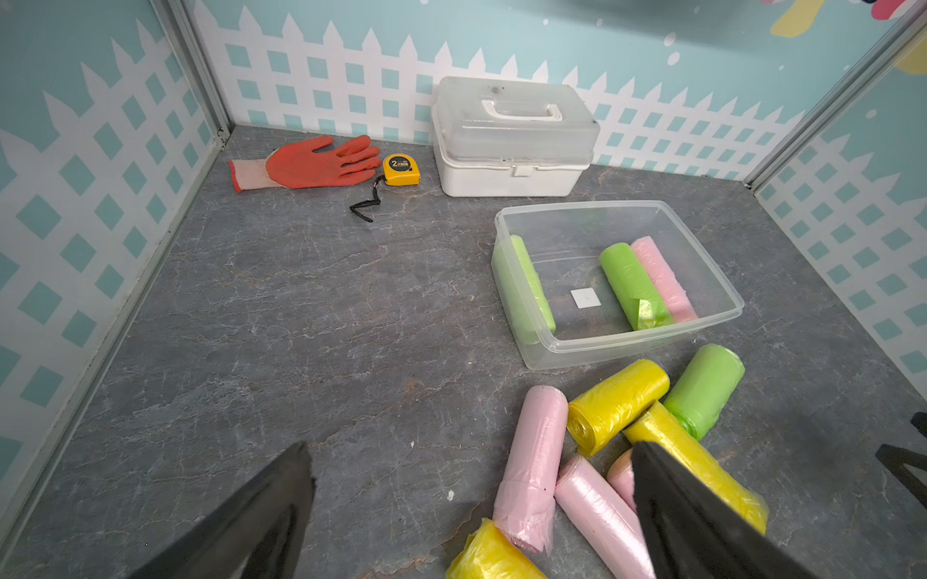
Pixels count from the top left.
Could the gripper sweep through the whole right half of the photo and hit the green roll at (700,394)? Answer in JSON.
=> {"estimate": "yes"}
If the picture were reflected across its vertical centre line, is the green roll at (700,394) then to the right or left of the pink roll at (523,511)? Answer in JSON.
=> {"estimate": "left"}
